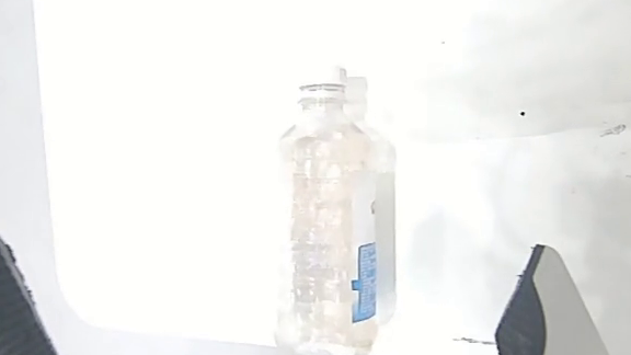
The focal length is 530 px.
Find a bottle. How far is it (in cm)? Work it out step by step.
Position in the image: (328, 302)
Edge pixels: (289, 214), (374, 214)
Size in pixels = 374 - 289 = 85 px
Physical size ~ 5.1 cm
Distance = focal length * physical size / size in pixels = 530 * 5.1 / 85 = 31.8 cm
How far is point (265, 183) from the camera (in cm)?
38.0
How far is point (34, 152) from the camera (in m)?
1.20
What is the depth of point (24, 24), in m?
1.18
